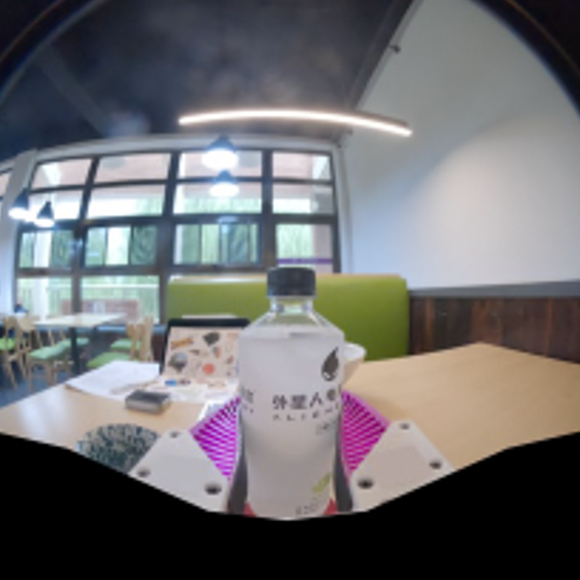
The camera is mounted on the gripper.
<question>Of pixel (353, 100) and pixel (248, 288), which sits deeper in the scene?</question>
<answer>pixel (353, 100)</answer>
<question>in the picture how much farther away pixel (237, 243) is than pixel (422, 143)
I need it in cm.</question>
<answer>173cm</answer>
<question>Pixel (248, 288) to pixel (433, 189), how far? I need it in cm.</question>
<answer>133cm</answer>
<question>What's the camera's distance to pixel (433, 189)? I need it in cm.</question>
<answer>134cm</answer>
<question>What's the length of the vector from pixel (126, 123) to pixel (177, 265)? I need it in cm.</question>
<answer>219cm</answer>
